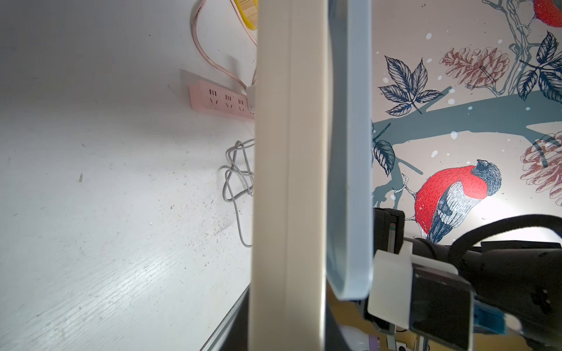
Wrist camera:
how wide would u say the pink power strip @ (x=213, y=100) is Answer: approx. 2.0 in
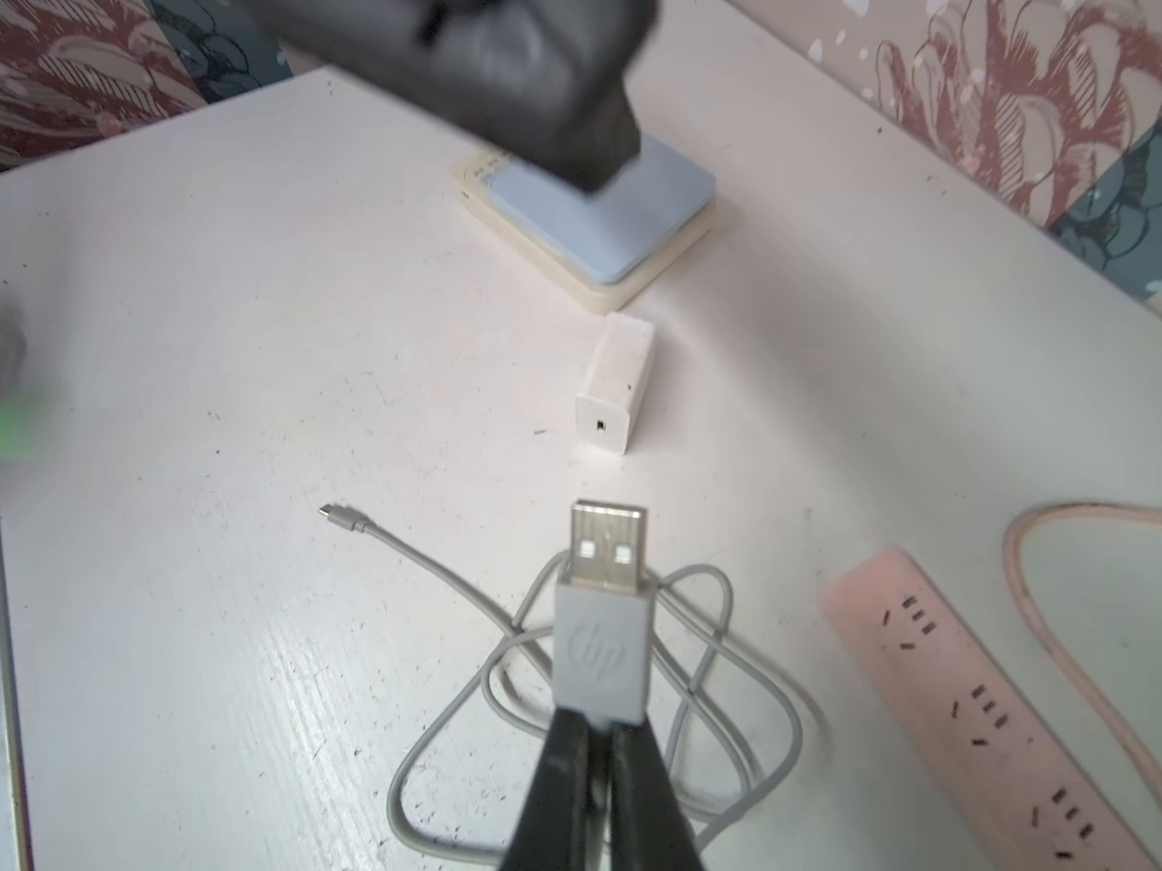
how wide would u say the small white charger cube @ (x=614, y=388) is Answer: approx. 1.2 in
